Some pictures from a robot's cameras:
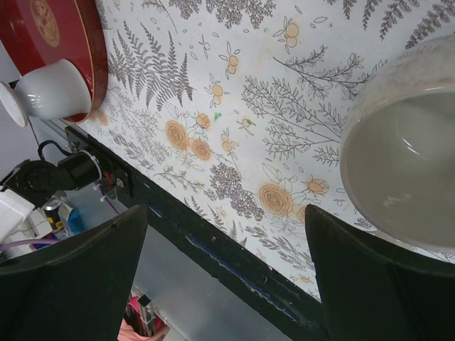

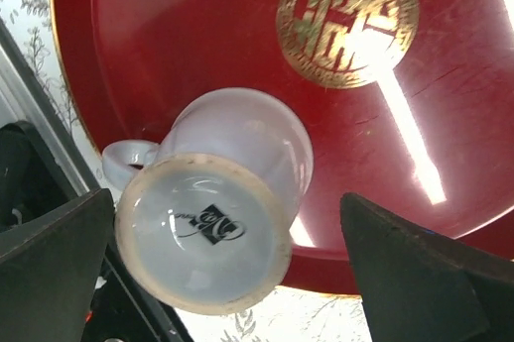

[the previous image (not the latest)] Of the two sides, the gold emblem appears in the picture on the left.
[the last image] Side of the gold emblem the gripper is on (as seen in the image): left
